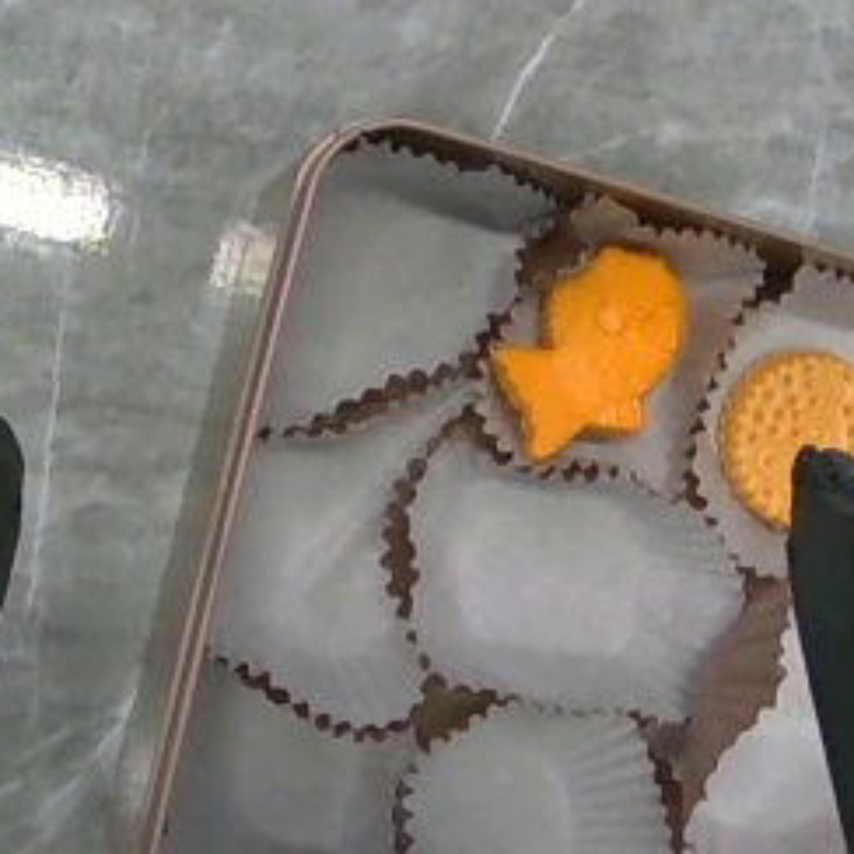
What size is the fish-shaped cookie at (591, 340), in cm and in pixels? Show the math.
Real span ~ 4.2 cm
Edge pixels: (565, 275), (629, 434)
Span in the image = sqrt((629 - 565)**2 + (434 - 275)**2) = 171 px
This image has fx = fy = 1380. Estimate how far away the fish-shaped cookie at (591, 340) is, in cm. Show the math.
Distance from the camera = focal length * real span / span in the image = 1380 * 4.2 / 171 = 33.9 cm
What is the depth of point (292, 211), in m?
0.284
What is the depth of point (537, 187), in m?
0.320
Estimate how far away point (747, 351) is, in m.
0.354
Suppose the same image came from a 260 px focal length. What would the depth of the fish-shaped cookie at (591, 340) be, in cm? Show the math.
Distance from the camera = focal length * real span / span in the image = 260 * 4.2 / 171 = 6.4 cm
